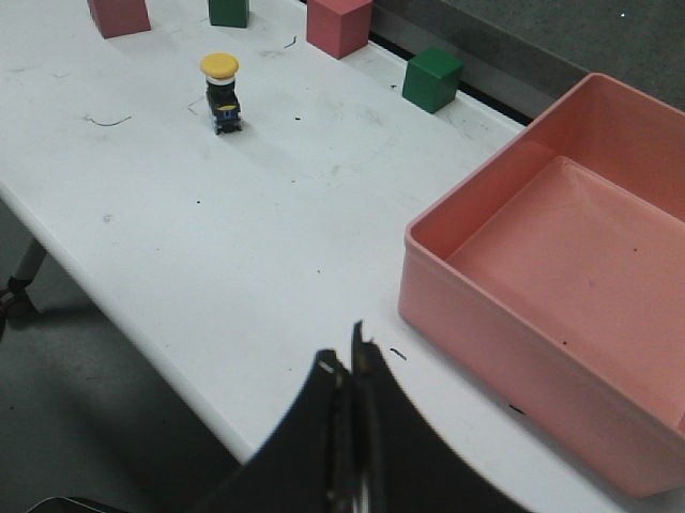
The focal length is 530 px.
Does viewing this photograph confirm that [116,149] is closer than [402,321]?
No

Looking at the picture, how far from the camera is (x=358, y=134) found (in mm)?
597

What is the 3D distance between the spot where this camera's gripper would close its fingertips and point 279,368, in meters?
0.308

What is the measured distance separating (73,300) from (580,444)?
3.889 ft

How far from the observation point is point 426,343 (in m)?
0.434

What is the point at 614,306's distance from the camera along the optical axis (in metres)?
0.468

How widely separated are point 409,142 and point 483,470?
351 mm

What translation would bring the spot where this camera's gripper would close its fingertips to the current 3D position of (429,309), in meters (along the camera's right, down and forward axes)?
(0.066, 0.018, 0.286)

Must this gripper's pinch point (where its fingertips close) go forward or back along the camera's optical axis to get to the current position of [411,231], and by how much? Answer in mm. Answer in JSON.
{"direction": "forward", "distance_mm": 263}

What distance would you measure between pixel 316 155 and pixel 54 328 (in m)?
0.937

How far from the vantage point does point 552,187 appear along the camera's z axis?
553mm

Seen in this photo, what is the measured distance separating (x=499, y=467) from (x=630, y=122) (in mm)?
354

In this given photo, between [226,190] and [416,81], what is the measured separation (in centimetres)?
25.8

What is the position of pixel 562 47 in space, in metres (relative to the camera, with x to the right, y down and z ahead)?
(0.232, -0.204, 0.552)

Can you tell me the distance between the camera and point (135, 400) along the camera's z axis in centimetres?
111.7

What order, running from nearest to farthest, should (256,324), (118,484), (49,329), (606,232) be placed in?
(256,324), (606,232), (118,484), (49,329)

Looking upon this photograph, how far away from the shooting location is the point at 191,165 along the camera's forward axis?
54.4 centimetres

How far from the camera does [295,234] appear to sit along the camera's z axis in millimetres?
498

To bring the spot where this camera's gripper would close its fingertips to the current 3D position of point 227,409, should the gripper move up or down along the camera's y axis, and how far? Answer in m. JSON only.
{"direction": "down", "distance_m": 0.090}

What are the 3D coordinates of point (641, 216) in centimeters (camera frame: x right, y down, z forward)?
(30.5, -2.8, 53.6)

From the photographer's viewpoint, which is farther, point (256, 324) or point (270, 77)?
point (270, 77)

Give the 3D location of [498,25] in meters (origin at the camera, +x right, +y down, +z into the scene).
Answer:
(0.171, -0.236, 0.572)

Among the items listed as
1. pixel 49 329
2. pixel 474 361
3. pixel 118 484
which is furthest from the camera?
pixel 49 329

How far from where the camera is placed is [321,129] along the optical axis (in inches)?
23.47

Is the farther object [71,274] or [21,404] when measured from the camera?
[21,404]

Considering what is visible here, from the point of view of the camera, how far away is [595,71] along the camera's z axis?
0.530 meters

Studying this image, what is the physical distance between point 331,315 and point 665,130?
358 millimetres
